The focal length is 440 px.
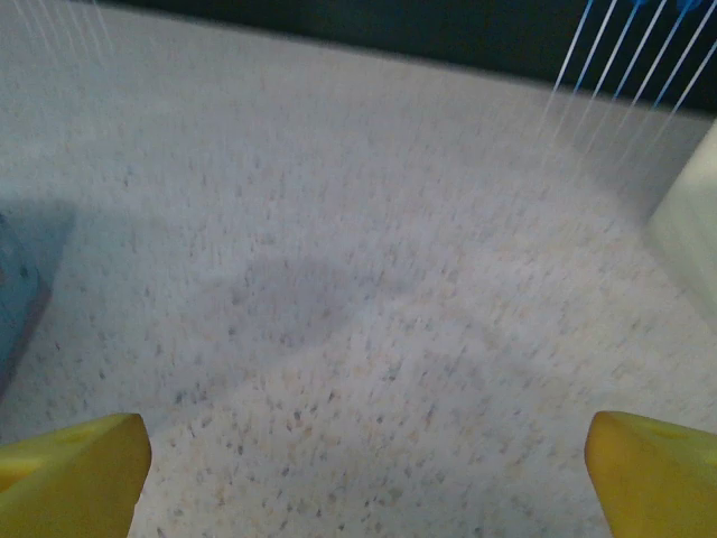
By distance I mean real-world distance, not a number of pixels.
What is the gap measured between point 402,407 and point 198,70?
33.8cm

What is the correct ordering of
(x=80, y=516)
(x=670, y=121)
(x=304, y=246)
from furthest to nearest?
(x=670, y=121) → (x=304, y=246) → (x=80, y=516)

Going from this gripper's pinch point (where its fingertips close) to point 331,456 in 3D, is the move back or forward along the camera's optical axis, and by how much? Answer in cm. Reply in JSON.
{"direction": "forward", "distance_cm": 7.0}

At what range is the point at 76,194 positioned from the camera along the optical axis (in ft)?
0.824

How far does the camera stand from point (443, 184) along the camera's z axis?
0.947 feet

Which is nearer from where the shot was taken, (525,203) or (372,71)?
(525,203)

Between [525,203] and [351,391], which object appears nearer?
[351,391]

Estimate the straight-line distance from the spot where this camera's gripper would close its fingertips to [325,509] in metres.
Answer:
0.075

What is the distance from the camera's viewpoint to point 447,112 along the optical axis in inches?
14.17

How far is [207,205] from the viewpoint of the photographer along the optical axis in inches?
10.01

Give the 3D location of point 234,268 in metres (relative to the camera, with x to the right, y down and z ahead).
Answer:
(-0.064, -0.003, 0.223)

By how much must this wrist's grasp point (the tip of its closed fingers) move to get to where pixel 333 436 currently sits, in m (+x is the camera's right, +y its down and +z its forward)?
(-0.012, 0.028, 0.075)

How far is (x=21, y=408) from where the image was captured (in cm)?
16.5

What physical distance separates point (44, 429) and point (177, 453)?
0.051 meters

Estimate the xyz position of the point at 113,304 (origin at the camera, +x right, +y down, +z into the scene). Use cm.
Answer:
(-11.4, 1.4, 20.1)

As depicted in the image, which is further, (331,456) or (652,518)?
(331,456)

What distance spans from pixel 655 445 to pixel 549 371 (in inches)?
5.09

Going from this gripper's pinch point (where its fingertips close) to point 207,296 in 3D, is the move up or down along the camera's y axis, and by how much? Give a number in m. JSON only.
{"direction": "up", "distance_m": 0.024}

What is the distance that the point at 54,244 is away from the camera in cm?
22.3

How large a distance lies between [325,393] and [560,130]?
0.300 meters

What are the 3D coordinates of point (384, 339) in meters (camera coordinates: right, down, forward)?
(0.011, 0.030, 0.201)

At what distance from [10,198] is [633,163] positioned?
1.363 ft

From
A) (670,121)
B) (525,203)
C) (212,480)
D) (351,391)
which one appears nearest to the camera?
(212,480)

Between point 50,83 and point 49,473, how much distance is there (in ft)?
1.233

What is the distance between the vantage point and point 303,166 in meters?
0.289

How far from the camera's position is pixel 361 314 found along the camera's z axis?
21.0cm

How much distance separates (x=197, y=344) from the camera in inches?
7.51
